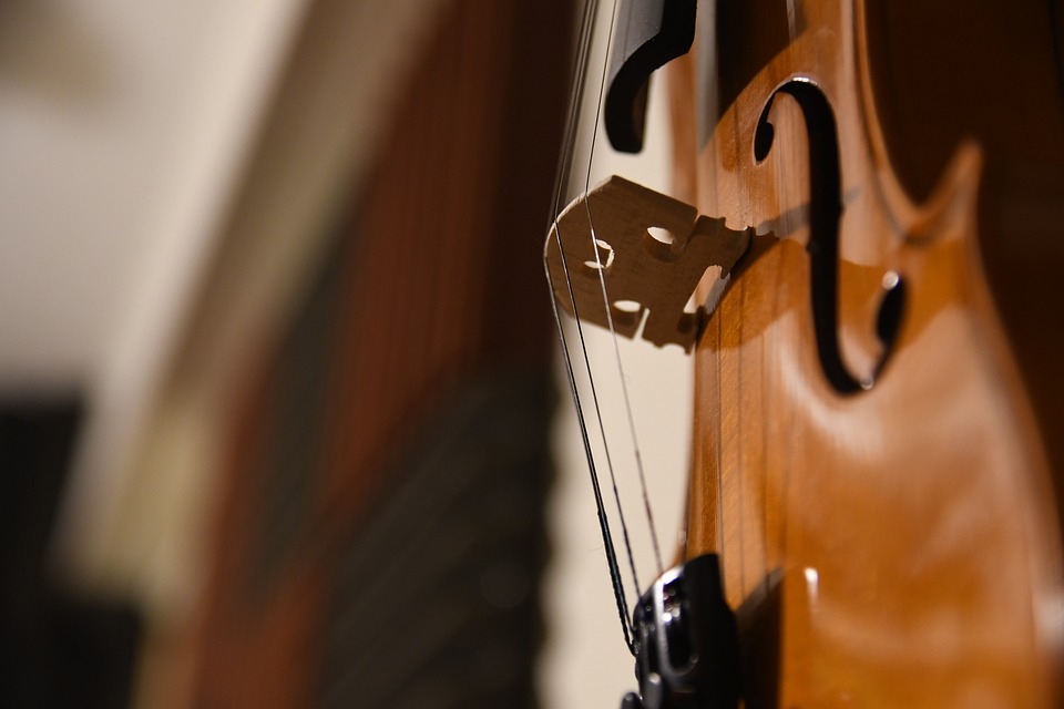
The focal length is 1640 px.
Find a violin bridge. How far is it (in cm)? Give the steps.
Position in the image: (637, 260)
Endpoints: (546, 247), (726, 274)
Apparent span = sqrt((726 - 546)**2 + (274 - 247)**2) = 182 px
Real span ~ 3.5 cm
Depth = focal length * real span / apparent span = 1640 * 3.5 / 182 = 31.5 cm
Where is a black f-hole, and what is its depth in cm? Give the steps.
Position in the image: (829, 234)
Endpoints: (794, 79), (862, 389)
Apparent span = sqrt((862 - 794)**2 + (389 - 79)**2) = 317 px
Real span ~ 5.6 cm
Depth = focal length * real span / apparent span = 1640 * 5.6 / 317 = 29.0 cm
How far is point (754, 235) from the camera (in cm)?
30.9
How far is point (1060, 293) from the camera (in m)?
0.245
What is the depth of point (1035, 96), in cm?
28.9
